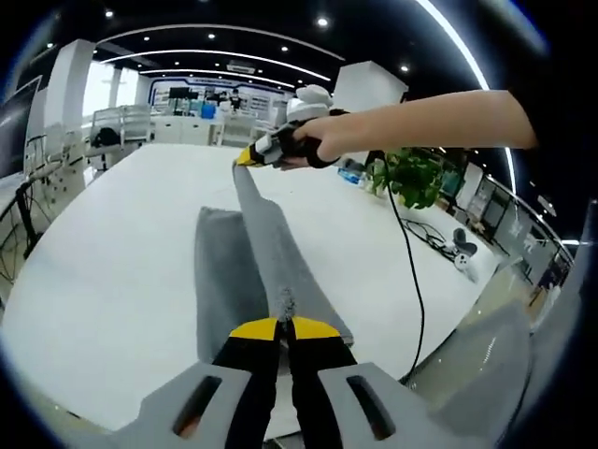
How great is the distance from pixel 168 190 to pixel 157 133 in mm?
2461

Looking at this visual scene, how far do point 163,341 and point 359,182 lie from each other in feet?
3.48

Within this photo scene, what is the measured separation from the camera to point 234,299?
25.2 centimetres

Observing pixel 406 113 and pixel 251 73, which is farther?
pixel 251 73

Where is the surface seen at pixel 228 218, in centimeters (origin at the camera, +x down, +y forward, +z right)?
(-1.9, 41.7, -13.9)

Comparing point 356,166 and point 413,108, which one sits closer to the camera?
point 413,108

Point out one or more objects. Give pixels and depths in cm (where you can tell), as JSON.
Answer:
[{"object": "white table", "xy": [112, 271]}, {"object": "grey towel", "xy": [229, 271], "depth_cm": 29.3}, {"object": "potted green plant", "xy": [411, 178], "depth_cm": 71.7}, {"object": "black cable", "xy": [415, 281]}]

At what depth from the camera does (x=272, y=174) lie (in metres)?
0.77

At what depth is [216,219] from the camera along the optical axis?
40.2 centimetres

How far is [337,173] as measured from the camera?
1136mm

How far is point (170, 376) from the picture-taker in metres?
0.13

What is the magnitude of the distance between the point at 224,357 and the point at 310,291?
22.2 cm

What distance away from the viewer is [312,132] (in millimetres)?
258

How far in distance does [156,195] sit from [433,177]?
100.3cm

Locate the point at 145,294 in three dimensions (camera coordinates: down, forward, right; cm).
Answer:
(9.1, 20.4, -20.1)

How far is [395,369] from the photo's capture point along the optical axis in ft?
0.66

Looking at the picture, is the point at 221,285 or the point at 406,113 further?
the point at 221,285

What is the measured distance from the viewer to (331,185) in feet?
2.82
